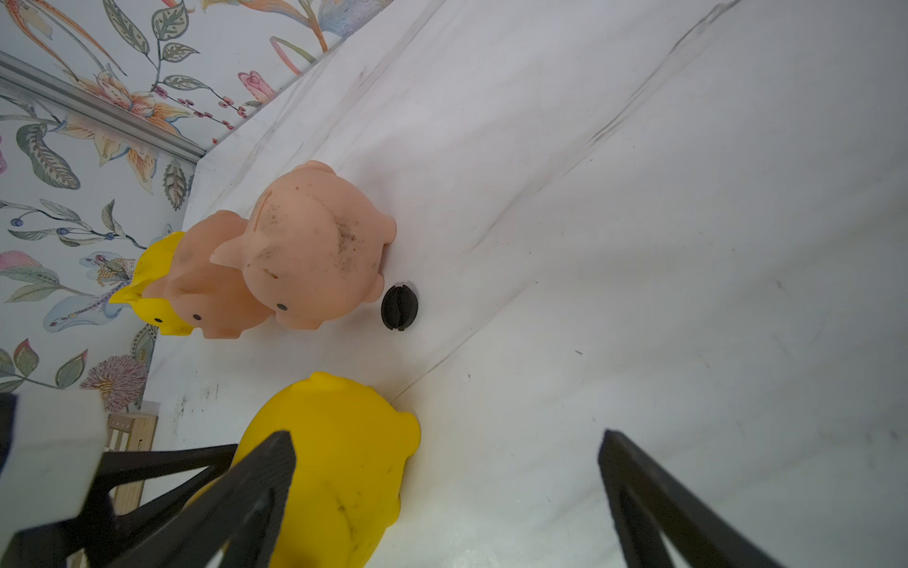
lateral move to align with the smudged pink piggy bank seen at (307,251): 9 cm left
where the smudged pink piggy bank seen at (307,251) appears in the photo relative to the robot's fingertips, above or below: above
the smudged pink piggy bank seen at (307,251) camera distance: 22 cm
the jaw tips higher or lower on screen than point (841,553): higher
